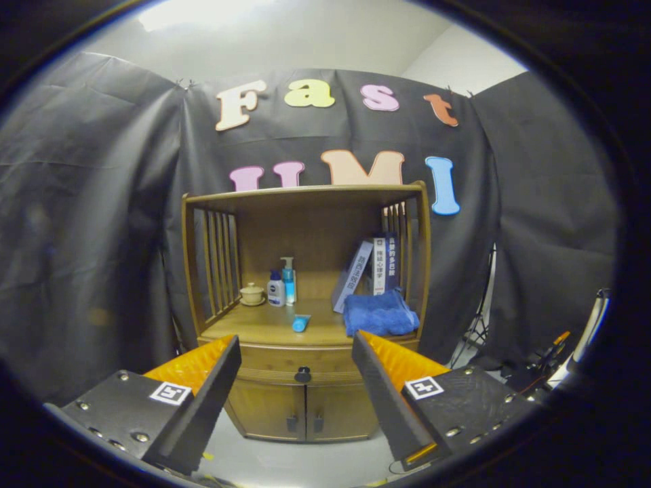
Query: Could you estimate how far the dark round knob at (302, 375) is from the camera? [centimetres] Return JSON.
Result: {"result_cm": 40.2}
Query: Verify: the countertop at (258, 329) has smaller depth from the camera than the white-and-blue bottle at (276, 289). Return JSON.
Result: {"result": true}
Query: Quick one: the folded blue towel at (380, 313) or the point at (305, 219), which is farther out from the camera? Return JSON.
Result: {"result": "point at (305, 219)"}
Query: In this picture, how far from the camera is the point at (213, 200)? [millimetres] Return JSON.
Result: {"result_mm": 446}
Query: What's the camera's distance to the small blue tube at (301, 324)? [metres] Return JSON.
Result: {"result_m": 0.503}
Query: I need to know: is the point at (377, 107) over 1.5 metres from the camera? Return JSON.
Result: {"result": false}
